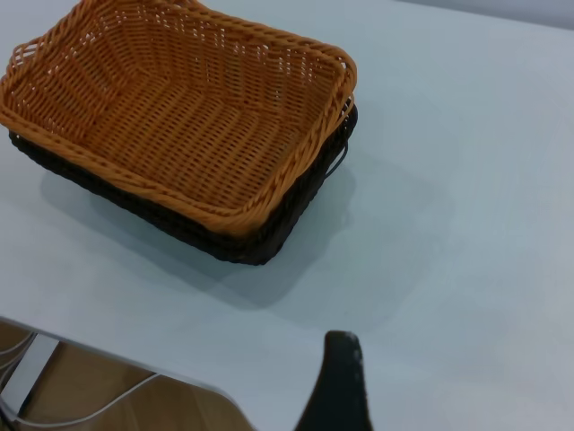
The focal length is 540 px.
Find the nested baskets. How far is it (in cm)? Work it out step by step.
Position in the image: (178, 126)
Opposite edges: (39, 37), (327, 177)
Span in pixels = sqrt((327 - 39)^2 + (177 - 37)^2) = 320 px
Real span ≈ 31.1 cm
Distance from the camera = focal length * real span / span in pixels = 540 * 31.1 / 320 = 52.5 cm
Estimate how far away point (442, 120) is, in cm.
61.7
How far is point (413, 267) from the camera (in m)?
0.523
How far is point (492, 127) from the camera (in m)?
0.608
